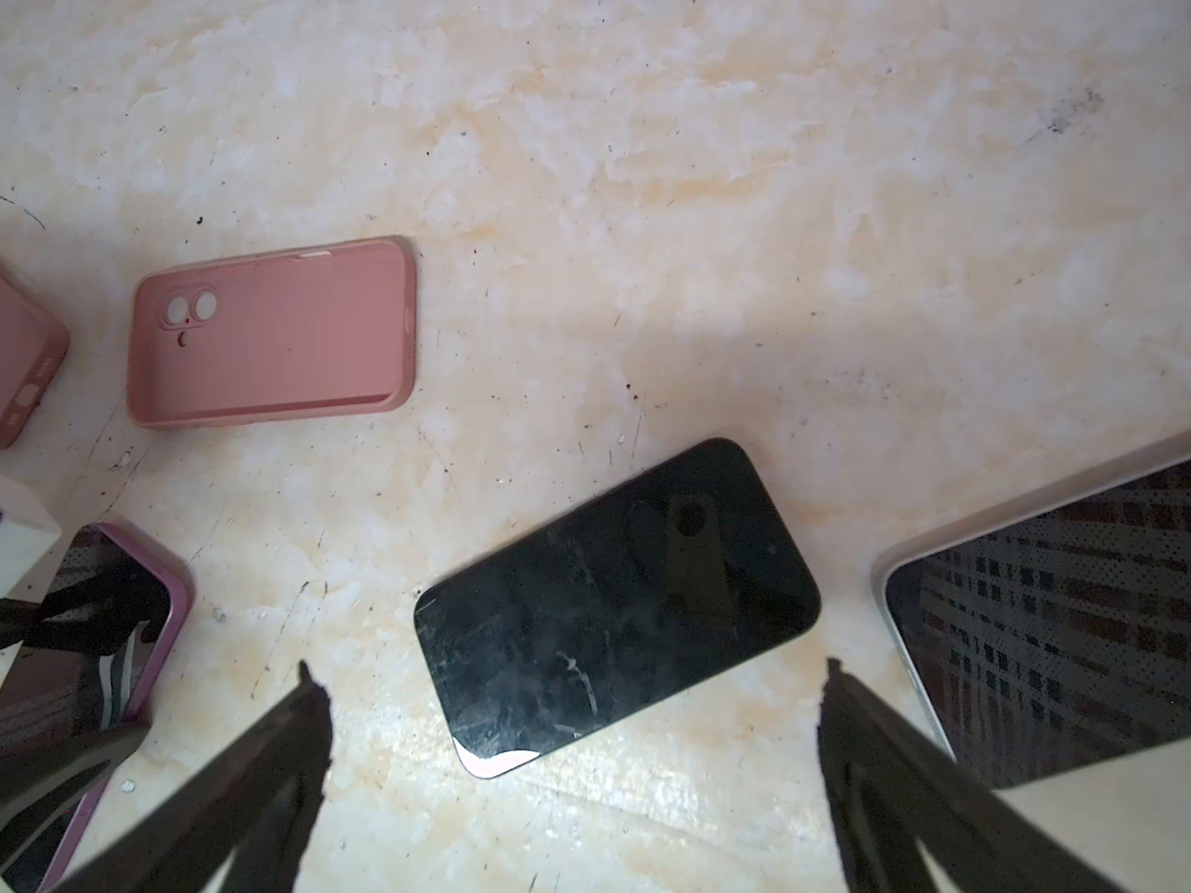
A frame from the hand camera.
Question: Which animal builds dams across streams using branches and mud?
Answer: The beaver

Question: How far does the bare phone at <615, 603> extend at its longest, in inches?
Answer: About 5.8 inches.

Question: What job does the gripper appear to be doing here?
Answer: Handling phones and their cases

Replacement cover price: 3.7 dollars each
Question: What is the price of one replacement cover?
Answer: 3.7 dollars

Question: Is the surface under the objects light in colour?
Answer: Yes, the surface is light coloured.

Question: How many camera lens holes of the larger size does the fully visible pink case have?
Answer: It has two larger lens holes.

